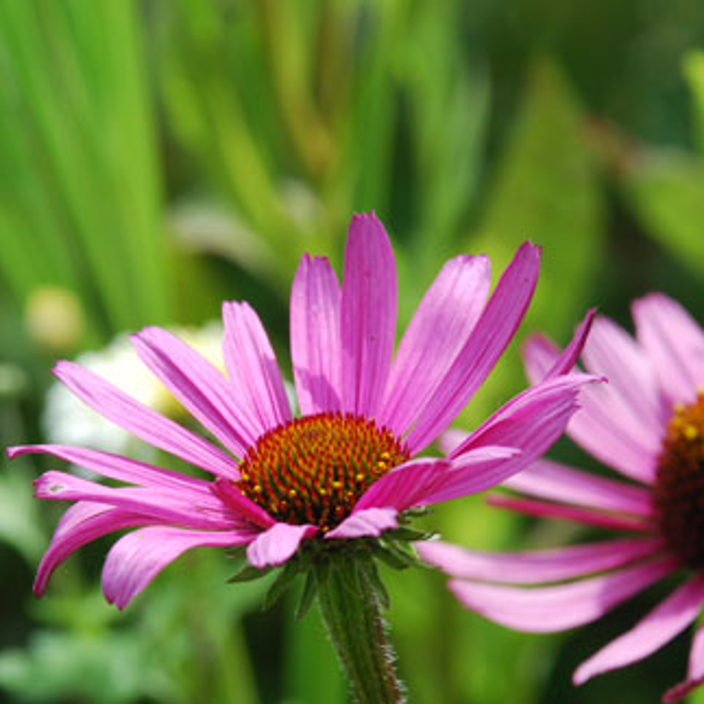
Q: Find the distance between the pink flower petal near (537, 561) and the camera. [millimetres] A rough figure will do.
A: Somewhere near 300 millimetres.
